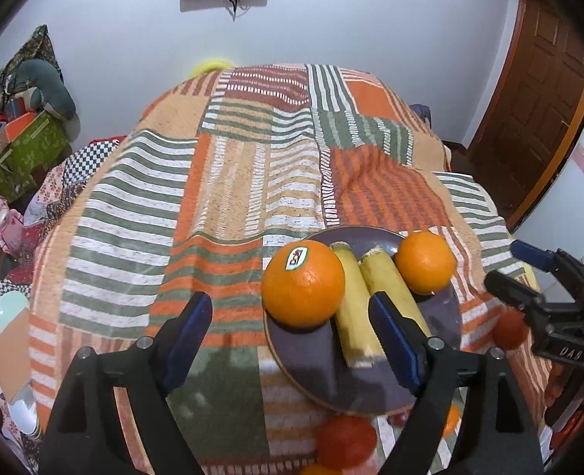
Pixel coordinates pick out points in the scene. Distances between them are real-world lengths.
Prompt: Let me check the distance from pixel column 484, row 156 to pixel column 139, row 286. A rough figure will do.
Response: The distance is about 2.33 m.

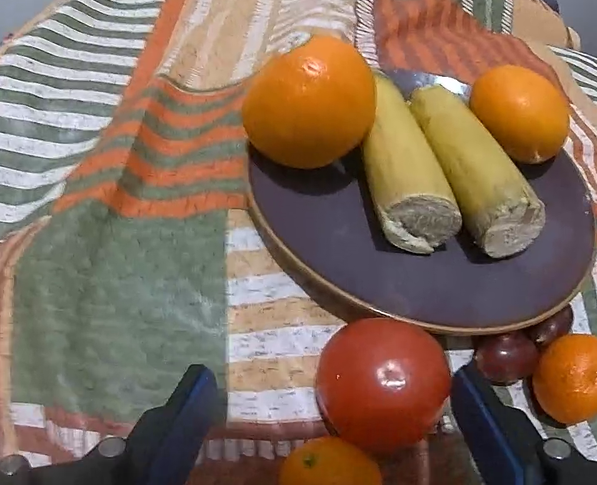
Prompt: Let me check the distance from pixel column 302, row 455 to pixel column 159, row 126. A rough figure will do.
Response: The distance is about 0.20 m.

